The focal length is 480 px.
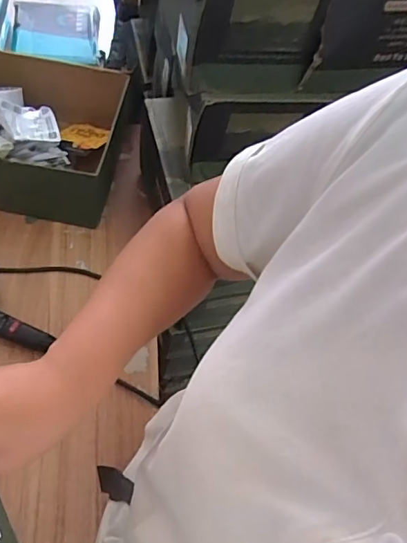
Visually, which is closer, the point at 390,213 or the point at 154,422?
the point at 390,213

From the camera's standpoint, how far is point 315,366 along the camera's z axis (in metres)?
0.239

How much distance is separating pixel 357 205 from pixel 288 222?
58 mm

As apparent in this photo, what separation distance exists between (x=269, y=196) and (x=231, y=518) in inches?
7.72

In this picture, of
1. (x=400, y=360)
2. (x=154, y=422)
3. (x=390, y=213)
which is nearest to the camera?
(x=400, y=360)

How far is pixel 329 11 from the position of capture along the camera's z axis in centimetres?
61.5

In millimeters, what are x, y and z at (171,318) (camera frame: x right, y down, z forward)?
(-29, 42, 399)

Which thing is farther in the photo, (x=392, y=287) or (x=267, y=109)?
(x=267, y=109)

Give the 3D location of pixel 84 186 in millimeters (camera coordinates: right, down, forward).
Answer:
(-232, -155, 918)

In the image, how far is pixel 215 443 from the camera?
0.255 meters

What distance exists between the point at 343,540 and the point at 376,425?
1.91 inches

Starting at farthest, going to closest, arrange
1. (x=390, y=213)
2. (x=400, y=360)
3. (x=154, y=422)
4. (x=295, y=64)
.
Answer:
(x=295, y=64) > (x=154, y=422) > (x=390, y=213) > (x=400, y=360)

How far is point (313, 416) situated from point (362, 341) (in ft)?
0.131

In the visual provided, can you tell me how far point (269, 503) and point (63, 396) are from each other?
0.154m

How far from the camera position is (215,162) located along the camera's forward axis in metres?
0.707

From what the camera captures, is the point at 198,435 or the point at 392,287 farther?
the point at 198,435

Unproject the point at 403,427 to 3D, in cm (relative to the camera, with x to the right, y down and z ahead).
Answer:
(7.5, 6.2, 19.9)

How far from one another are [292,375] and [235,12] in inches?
18.71

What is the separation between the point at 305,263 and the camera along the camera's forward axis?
0.918 feet

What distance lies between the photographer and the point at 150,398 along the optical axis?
69.7 centimetres

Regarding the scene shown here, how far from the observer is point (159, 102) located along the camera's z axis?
853mm

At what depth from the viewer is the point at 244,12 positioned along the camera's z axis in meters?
0.590

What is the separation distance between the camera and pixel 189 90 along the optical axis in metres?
0.643
